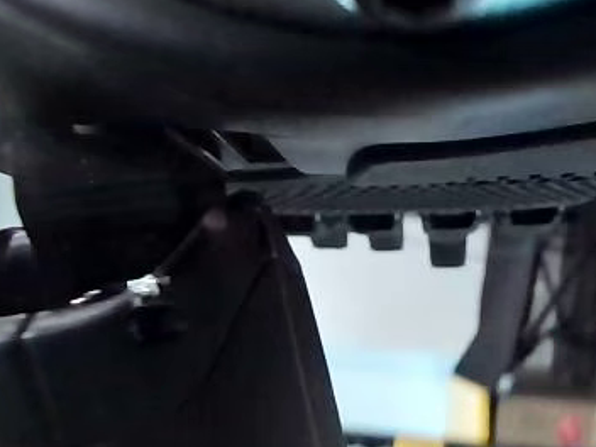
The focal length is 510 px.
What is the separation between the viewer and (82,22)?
52 millimetres

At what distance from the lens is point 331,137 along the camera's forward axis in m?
0.061

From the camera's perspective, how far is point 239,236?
0.213 ft

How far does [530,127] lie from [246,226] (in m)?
0.036

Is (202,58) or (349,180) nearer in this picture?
(202,58)

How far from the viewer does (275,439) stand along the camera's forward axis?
64mm

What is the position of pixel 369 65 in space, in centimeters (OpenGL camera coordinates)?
(0.7, 1.6, -5.3)

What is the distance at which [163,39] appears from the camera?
5.2 centimetres

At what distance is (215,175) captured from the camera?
6.5cm

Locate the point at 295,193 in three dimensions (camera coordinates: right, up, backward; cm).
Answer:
(0.0, 0.5, -8.2)

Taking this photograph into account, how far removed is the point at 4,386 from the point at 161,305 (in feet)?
0.057

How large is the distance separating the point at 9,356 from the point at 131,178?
22 mm

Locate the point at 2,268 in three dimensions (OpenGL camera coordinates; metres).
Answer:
(-0.036, -0.006, -0.067)

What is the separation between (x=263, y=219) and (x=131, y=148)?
18 mm

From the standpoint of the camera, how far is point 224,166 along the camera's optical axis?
7.2 centimetres

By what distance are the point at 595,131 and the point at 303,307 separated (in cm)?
4.4

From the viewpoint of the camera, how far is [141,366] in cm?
5.6

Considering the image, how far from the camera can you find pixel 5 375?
0.180 ft

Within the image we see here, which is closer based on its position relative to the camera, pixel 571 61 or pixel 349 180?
pixel 571 61
